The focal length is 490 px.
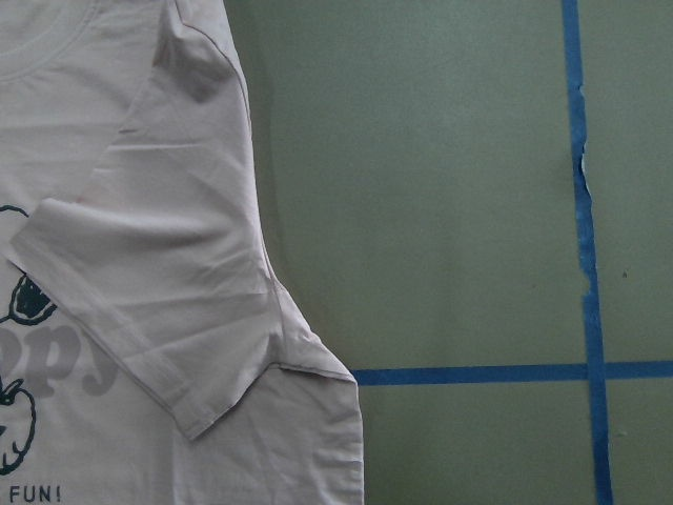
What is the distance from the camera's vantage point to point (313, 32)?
32.1cm

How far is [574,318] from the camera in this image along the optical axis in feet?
0.970

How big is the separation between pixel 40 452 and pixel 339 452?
18.8 cm

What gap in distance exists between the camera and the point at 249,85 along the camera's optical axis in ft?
1.053

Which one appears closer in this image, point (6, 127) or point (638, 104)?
point (638, 104)

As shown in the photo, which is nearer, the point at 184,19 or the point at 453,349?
the point at 453,349

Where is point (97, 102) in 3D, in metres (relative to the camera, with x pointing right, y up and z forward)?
(-0.160, 0.099, 0.324)

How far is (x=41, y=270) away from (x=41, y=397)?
80 mm

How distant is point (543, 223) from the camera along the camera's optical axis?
11.88 inches

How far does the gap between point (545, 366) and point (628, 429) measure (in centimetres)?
6.0

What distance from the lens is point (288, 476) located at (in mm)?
297

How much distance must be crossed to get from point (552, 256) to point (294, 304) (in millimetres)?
162

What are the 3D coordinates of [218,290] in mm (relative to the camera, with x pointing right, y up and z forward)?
(-76, -25, 308)

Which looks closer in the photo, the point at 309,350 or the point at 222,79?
the point at 309,350

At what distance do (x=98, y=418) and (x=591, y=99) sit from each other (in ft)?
1.212

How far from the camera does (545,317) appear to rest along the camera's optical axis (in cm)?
29.7

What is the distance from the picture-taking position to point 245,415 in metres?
0.302

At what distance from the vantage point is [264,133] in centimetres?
31.7

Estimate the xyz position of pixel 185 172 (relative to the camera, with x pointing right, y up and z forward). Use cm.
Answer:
(-9.9, 5.1, 31.7)

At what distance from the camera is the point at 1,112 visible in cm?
32.7
